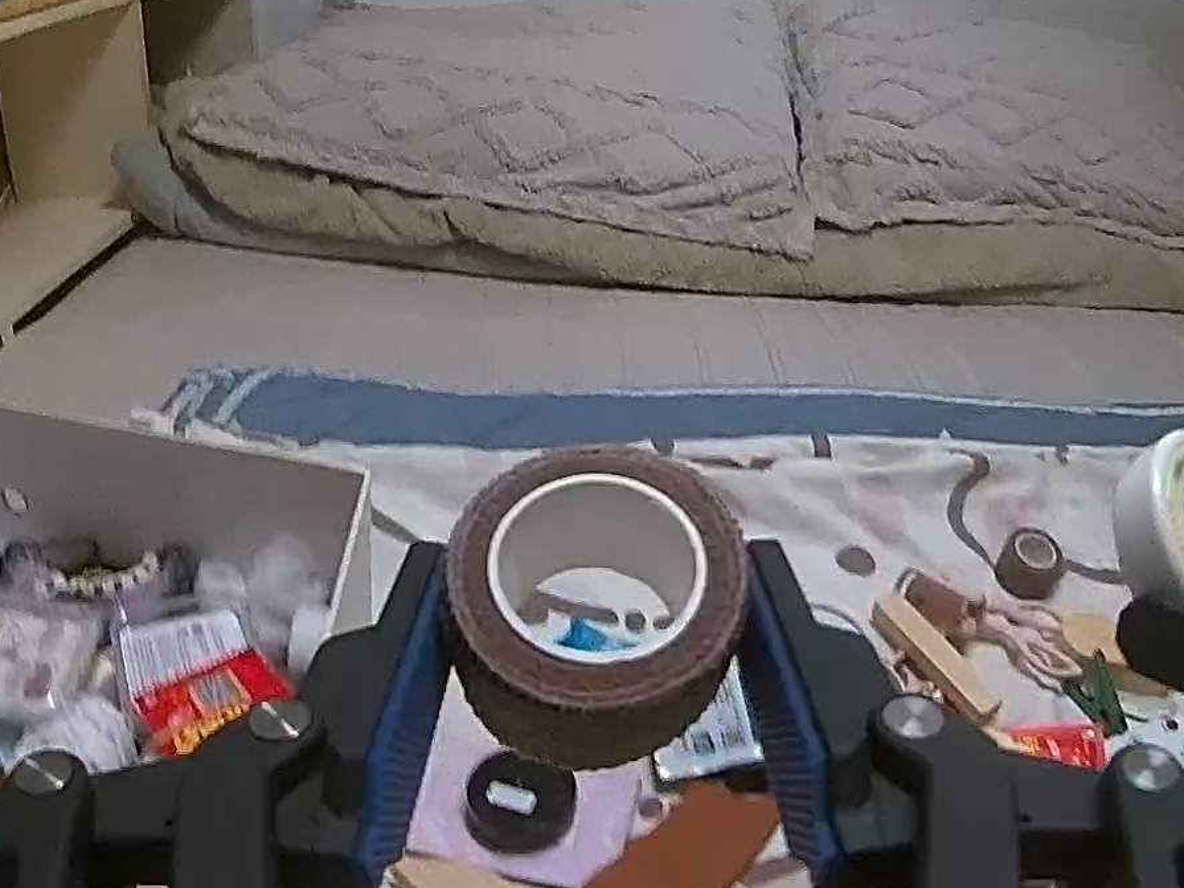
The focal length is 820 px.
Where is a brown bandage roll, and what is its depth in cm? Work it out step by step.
Pixel: (606, 507)
Edge pixels: (450, 608), (744, 608)
Span in pixels = 744 − 450 = 294 px
True span ≈ 3.7 cm
Depth = focal length × true span / span in pixels = 820 × 3.7 / 294 = 10.3 cm
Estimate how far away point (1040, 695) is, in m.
0.37
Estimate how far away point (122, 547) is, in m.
0.39
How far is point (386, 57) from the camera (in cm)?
87.1
